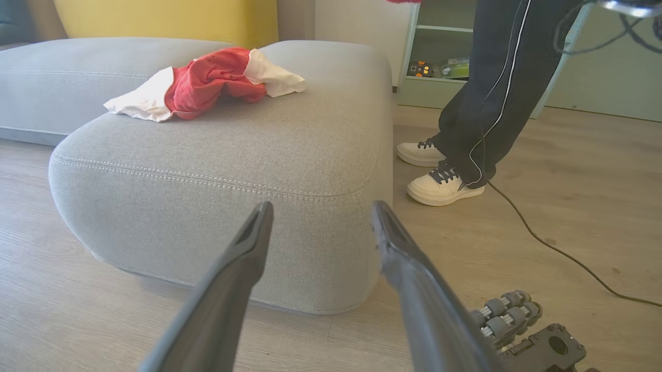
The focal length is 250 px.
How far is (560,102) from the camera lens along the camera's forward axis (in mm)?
1598

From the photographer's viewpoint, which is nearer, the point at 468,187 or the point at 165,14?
the point at 468,187

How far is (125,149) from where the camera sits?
361mm

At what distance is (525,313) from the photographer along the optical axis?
0.34 m

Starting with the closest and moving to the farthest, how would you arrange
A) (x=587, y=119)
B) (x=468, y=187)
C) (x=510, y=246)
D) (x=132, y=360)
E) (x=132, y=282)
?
(x=132, y=360), (x=132, y=282), (x=510, y=246), (x=468, y=187), (x=587, y=119)

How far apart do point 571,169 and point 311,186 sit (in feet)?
4.18

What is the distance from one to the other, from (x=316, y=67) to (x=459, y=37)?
1.16m

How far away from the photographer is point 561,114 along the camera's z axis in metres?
1.54

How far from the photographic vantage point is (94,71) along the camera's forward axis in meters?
0.74

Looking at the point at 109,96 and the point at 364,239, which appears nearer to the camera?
the point at 364,239

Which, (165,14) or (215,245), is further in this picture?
(165,14)

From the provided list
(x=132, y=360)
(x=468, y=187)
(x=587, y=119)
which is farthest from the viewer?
(x=587, y=119)

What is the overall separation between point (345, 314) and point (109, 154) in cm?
50.8

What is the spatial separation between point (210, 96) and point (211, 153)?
0.310 feet

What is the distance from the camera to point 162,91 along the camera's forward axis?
404 mm

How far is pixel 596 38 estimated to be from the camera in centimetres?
131.8

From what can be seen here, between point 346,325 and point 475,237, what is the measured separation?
0.46 m

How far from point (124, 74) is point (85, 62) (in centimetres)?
19.9

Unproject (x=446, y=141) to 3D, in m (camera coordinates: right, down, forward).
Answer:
(0.404, -0.129, 0.869)

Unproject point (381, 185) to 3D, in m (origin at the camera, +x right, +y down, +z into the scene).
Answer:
(0.077, 0.009, 0.372)

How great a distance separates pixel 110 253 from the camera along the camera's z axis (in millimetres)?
439

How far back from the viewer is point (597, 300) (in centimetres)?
57.4

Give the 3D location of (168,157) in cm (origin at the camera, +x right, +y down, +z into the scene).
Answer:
(-22.2, -3.0, 34.7)
